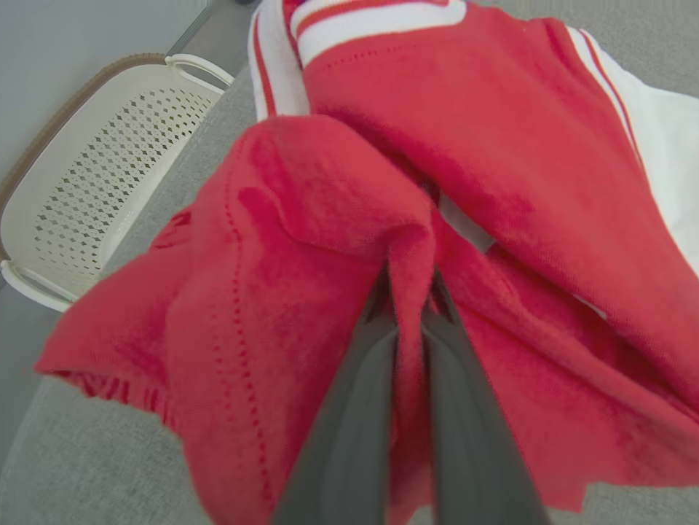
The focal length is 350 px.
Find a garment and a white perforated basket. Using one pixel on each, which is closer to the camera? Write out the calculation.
Garment: at (474, 154), depth ≈ 10.1 cm
White perforated basket: at (92, 166), depth ≈ 40.0 cm
Compare the depths: 10.1 < 40.0
Answer: garment
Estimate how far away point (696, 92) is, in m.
0.204
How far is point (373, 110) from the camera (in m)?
0.103
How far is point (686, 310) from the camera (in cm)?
10.3
